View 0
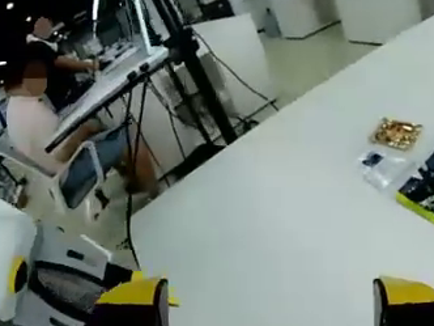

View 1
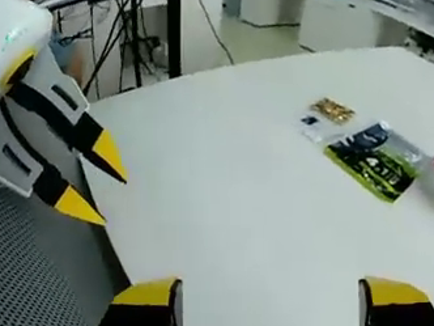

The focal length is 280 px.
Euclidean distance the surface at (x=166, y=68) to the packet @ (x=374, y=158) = 1966 millimeters.
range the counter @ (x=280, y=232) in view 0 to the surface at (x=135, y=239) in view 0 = 219 millimeters.
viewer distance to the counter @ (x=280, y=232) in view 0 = 291 millimeters.
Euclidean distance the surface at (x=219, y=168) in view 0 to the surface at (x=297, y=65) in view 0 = 2481 millimeters.
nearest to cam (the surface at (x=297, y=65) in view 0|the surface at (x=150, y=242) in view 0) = The surface at (x=150, y=242) in view 0.
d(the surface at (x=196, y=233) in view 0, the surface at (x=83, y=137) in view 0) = 1252 millimeters.
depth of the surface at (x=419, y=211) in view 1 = 265 millimeters.
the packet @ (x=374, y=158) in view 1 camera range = 329 millimeters.
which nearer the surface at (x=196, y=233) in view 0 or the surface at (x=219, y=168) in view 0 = The surface at (x=196, y=233) in view 0.
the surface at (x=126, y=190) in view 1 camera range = 288 millimeters.
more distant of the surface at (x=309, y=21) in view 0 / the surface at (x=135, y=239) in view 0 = The surface at (x=309, y=21) in view 0.
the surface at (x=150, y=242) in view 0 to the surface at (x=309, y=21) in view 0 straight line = 3656 millimeters.
